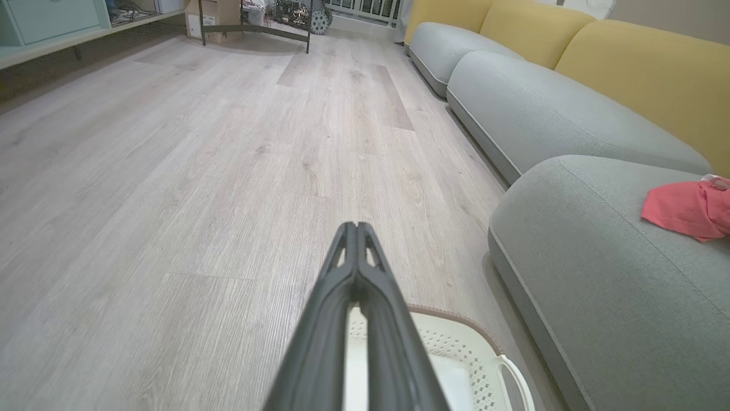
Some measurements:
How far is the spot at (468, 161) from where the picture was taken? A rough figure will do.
123 centimeters.
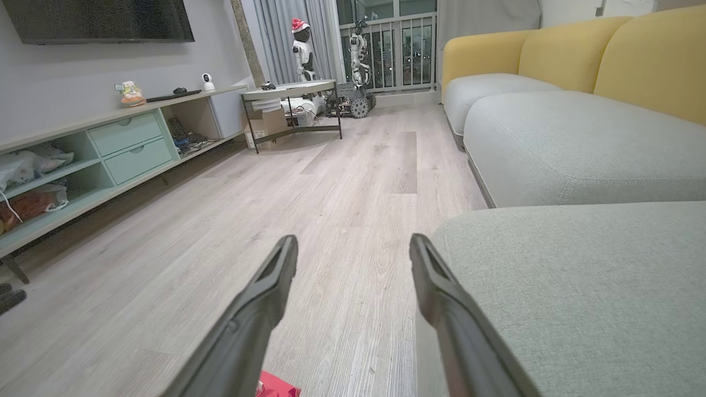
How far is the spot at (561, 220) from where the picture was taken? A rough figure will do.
42 centimeters.
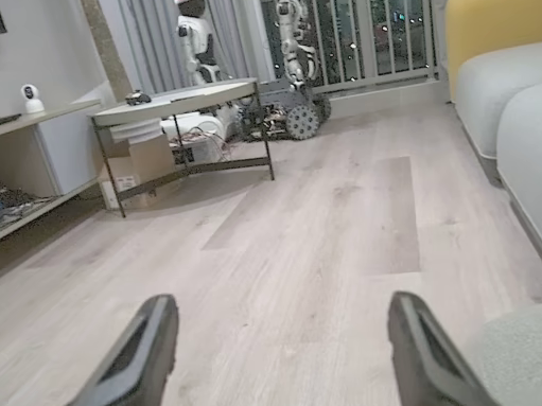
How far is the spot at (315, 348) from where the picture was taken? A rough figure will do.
112 centimeters.
